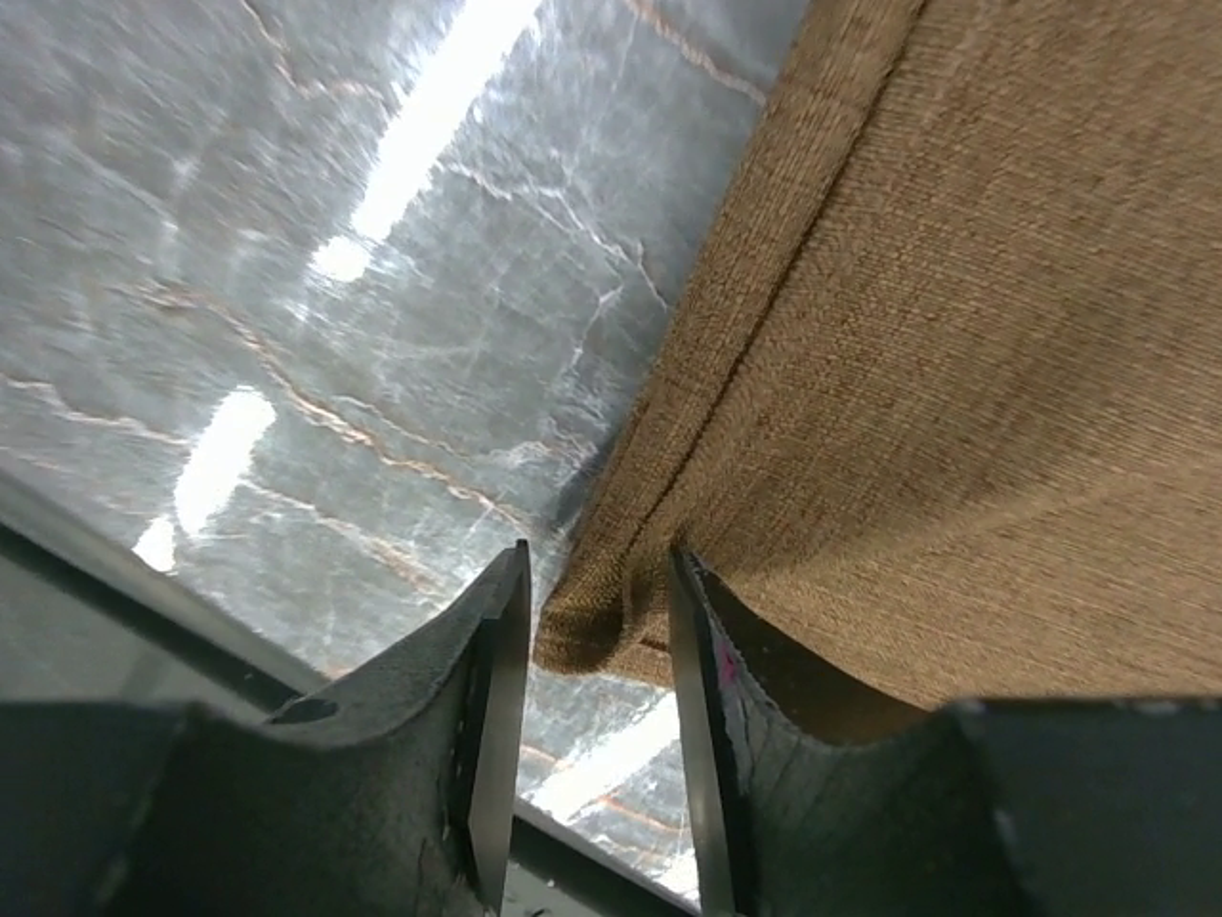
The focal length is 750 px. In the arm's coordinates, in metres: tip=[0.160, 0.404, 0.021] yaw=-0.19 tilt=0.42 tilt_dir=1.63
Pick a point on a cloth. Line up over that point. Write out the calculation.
Cloth: at (927, 419)
Spot straight below the gripper: (598, 560)
Error right in the image ≈ 0.059 m
Error up in the image ≈ 0.033 m
Image right, in the arm's axes = (cos(yaw), sin(yaw)) = (cos(-0.19), sin(-0.19)) = (0.982, -0.189)
Image up, in the arm's axes = (-sin(yaw), cos(yaw)) = (0.189, 0.982)
Move = error right · image right + error up · image up = 0.059 · (0.982, -0.189) + 0.033 · (0.189, 0.982) = (0.064, 0.021) m
Goal = tip + move = (0.160, 0.404) + (0.064, 0.021) = (0.224, 0.425) m
Distance to move = √(0.064² + 0.021²) = 0.067 m
Lined up already (within 0.02 m)? 0.067 ≥ 0.02, so no
